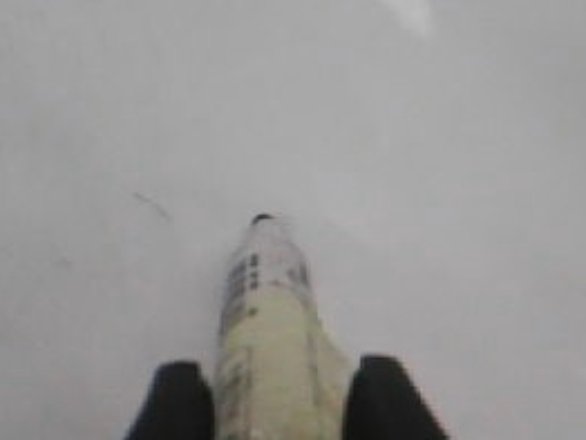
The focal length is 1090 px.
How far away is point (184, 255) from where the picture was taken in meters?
0.219

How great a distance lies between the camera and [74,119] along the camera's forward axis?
234 mm

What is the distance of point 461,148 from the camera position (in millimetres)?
193

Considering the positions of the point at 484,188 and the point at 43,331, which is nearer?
the point at 484,188

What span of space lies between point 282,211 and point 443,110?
0.122ft

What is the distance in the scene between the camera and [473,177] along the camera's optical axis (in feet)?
0.628

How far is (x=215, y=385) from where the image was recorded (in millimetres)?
121

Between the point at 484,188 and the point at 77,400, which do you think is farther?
the point at 77,400

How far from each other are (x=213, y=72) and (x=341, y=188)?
37 millimetres

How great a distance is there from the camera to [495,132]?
0.190 m

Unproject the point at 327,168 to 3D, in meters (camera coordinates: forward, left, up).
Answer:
(0.205, -0.007, 0.010)

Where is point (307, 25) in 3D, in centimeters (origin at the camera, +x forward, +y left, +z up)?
(20.8, -0.3, 3.7)

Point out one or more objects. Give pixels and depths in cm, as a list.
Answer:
- marker [271,307]: 15.5 cm

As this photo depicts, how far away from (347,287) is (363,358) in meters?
0.020

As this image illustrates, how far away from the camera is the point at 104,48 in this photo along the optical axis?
0.232 metres

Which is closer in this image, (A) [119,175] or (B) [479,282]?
(B) [479,282]

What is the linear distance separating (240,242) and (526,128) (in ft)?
0.197

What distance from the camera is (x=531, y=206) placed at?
0.186 meters
